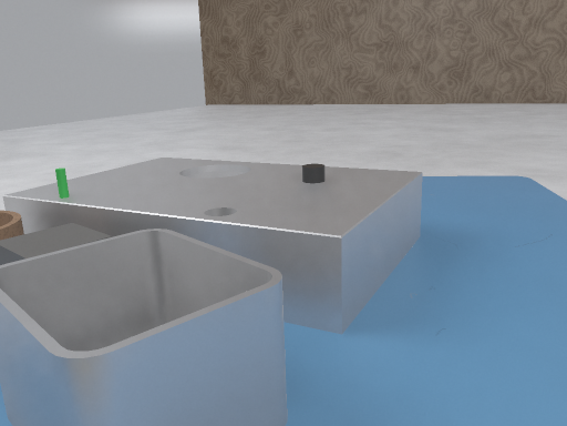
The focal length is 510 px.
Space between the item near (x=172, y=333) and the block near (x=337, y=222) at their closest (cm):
2.8 cm
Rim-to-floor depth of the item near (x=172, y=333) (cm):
3.9 cm
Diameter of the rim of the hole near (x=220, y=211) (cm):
1.3 cm
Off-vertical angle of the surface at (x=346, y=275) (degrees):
0 degrees
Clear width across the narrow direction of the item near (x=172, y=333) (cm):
5.3 cm
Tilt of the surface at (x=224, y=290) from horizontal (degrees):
90 degrees
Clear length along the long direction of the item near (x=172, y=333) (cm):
6.4 cm
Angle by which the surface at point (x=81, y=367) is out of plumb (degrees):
0 degrees
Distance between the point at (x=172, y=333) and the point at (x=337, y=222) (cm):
9.8 cm
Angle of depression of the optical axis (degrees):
15 degrees
